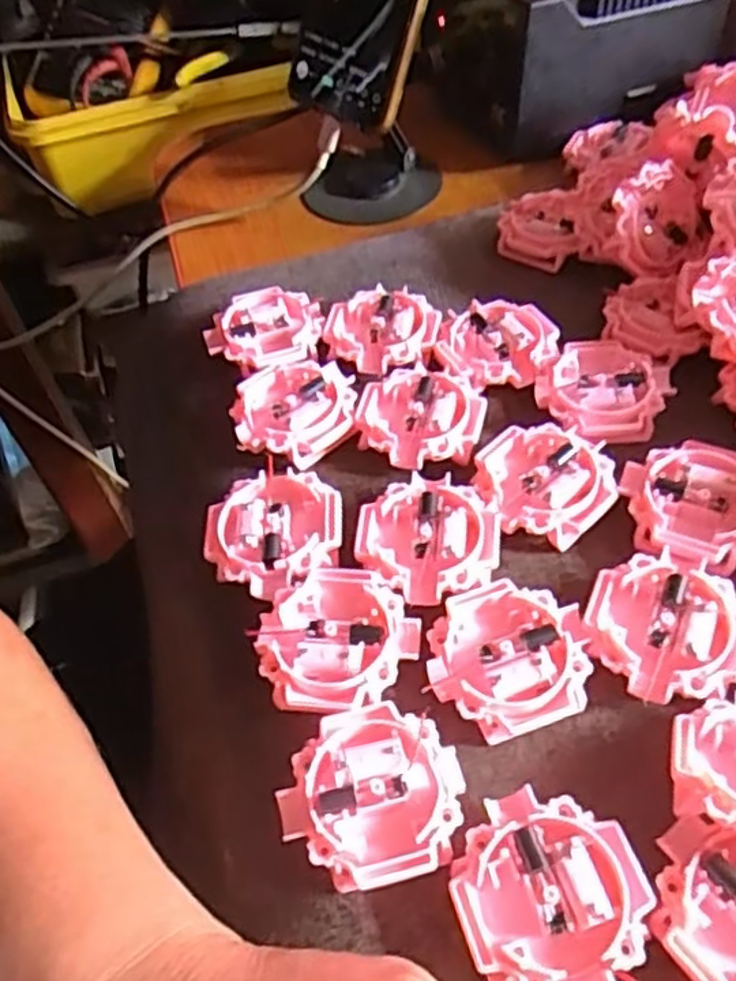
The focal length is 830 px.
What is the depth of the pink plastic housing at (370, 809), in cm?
25.4
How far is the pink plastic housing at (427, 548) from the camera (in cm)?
31.2
